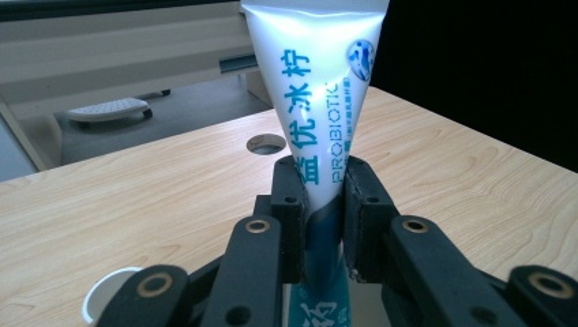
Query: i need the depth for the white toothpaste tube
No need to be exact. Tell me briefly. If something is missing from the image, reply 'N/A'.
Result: Depth: 0.08 m.
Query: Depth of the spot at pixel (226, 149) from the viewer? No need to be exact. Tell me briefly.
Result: The depth is 0.36 m.
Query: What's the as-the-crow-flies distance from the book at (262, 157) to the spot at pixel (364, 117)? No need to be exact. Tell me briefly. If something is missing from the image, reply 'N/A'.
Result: N/A
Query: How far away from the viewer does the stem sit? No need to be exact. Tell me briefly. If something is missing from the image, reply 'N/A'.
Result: N/A
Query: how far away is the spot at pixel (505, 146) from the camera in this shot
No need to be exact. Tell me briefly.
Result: Approximately 0.35 m.
